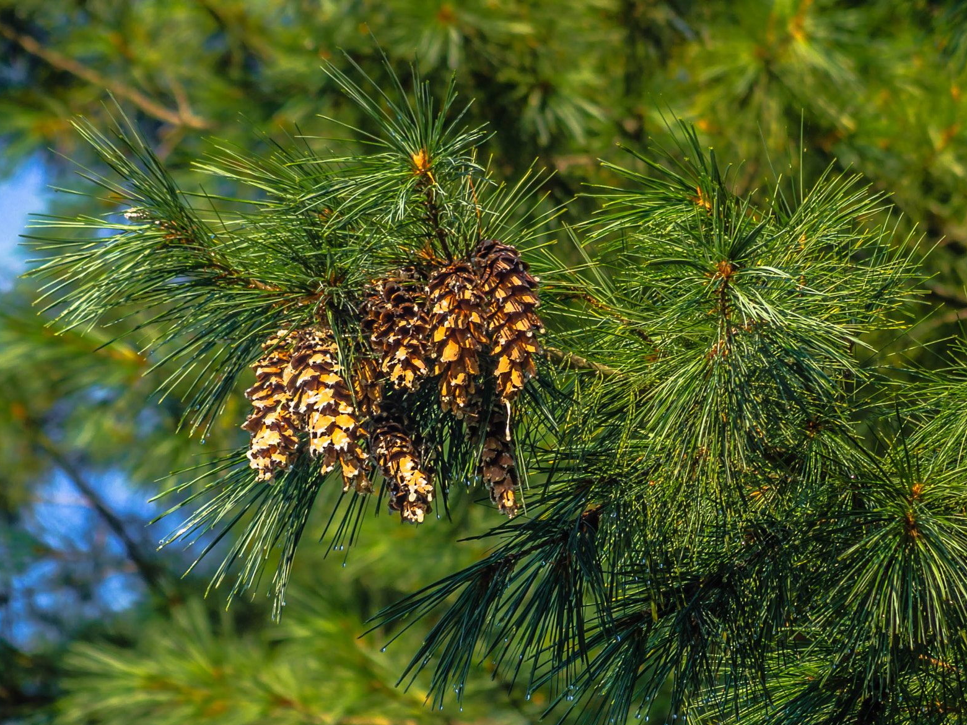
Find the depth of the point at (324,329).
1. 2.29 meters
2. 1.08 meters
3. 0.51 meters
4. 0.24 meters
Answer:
2. 1.08 meters
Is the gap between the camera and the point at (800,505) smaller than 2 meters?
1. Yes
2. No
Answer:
1. Yes
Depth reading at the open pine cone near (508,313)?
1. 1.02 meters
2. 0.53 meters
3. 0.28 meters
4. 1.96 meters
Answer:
1. 1.02 meters
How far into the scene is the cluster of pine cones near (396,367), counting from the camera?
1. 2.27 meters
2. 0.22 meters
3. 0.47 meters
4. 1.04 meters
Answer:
4. 1.04 meters
